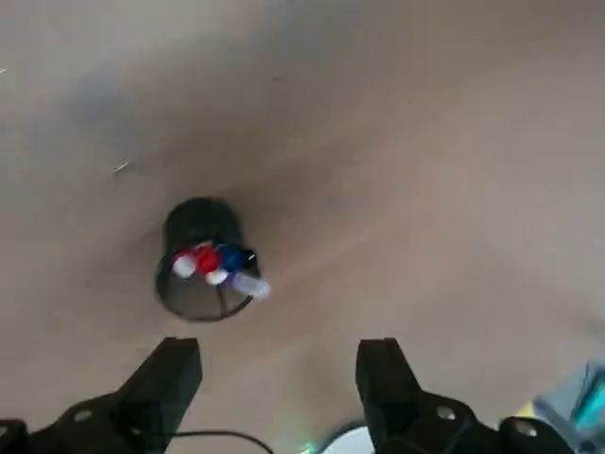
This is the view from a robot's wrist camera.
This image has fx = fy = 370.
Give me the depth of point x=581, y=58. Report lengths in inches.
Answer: 17.4 inches
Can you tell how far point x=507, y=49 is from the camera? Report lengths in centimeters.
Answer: 41.0 centimeters
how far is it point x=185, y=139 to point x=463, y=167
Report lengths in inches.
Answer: 13.3 inches
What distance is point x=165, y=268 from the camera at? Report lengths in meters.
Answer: 0.305 meters
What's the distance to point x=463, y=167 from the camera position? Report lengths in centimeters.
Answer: 46.6 centimeters
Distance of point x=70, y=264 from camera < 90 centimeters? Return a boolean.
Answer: true
